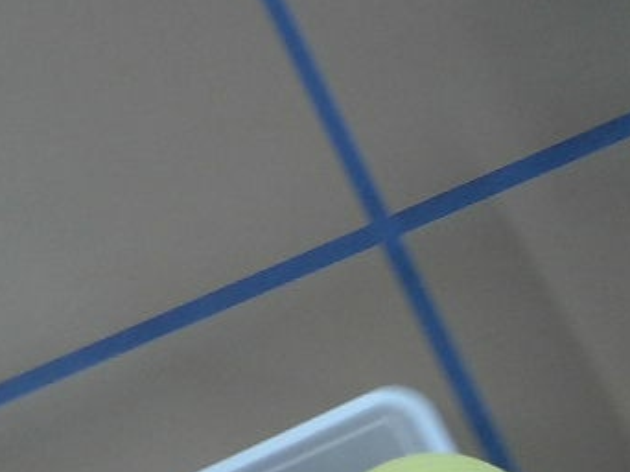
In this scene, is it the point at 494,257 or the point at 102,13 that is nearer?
the point at 494,257

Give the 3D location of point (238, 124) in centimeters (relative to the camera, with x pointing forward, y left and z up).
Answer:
(40.2, 3.6, 5.3)

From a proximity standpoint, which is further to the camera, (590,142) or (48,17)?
(48,17)

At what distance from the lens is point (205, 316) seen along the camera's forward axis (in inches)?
15.40

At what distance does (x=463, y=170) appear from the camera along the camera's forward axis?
389mm

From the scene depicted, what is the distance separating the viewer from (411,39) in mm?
399

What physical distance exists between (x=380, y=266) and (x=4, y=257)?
0.179 meters

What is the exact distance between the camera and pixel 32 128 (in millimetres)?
411

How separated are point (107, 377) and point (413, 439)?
0.462ft

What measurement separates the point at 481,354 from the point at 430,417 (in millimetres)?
35

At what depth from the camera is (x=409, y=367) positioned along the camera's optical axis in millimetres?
380

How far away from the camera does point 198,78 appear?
0.406m

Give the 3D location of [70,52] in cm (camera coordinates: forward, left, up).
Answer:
(41.4, 12.0, 9.0)

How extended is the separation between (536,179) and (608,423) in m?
0.107

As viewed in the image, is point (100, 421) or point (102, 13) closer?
point (100, 421)

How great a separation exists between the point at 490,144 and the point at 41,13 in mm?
228

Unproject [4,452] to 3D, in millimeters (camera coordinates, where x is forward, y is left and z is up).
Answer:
(391, 144, -101)

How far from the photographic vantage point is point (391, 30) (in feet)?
1.314

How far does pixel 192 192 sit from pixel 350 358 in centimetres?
10.6

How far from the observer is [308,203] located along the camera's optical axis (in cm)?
39.3

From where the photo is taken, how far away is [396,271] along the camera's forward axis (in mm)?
386
